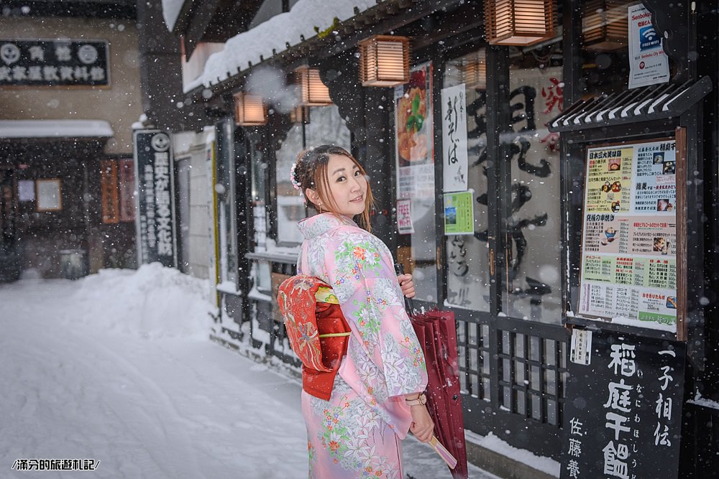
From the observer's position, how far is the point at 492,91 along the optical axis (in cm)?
594

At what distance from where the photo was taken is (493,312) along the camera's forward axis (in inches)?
241

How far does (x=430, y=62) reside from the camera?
6.90m

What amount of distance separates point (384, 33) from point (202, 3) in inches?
319

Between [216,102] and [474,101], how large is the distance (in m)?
6.47

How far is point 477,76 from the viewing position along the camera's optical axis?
21.0 ft

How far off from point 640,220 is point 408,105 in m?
3.57

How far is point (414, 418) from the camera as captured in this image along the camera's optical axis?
3.05 meters

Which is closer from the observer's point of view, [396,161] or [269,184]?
[396,161]

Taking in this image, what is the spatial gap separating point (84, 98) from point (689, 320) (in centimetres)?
2241

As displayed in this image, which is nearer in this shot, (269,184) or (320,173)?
(320,173)

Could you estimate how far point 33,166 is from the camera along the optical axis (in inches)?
931

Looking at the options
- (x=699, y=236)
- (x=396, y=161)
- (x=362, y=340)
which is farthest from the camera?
(x=396, y=161)

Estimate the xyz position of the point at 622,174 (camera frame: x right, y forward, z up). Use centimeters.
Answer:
(177, 440, 44)

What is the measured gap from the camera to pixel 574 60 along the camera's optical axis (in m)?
4.94

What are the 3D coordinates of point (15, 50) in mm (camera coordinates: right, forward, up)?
(-11348, 21609, 6237)

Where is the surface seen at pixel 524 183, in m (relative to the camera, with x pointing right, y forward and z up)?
(1.61, 6.38, 0.55)

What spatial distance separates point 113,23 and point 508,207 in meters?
20.5

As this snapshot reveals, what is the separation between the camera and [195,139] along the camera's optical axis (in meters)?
16.8

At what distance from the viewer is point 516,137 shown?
620 centimetres

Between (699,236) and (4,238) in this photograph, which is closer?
(699,236)

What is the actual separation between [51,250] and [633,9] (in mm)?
23774

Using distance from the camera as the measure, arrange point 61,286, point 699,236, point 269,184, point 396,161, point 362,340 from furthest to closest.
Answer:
point 61,286 → point 269,184 → point 396,161 → point 699,236 → point 362,340
